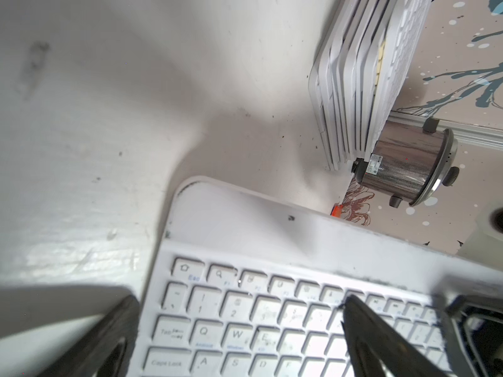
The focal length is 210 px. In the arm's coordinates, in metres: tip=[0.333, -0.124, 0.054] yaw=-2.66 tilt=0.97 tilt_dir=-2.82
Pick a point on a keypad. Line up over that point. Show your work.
Keypad: at (266, 327)
Where the gripper would land: (225, 292)
Offset right in the image ≈ 0.009 m
Offset up in the image ≈ -0.024 m
Image right, in the arm's axes = (cos(yaw), sin(yaw)) = (cos(-2.66), sin(-2.66)) = (-0.886, -0.463)
Image up, in the arm's axes = (-sin(yaw), cos(yaw)) = (0.463, -0.886)
Move = offset right × image right + offset up × image up = 0.009 × (-0.886, -0.463) + (-0.024) × (0.463, -0.886) = (-0.019, 0.017) m
New position = tip + move = (0.333, -0.124) + (-0.019, 0.017) = (0.314, -0.107) m
Distance to move = √((-0.019)² + 0.017²) = 0.025 m
Lined up before the move (within 0.02 m)? 0.025 ≥ 0.02, so no
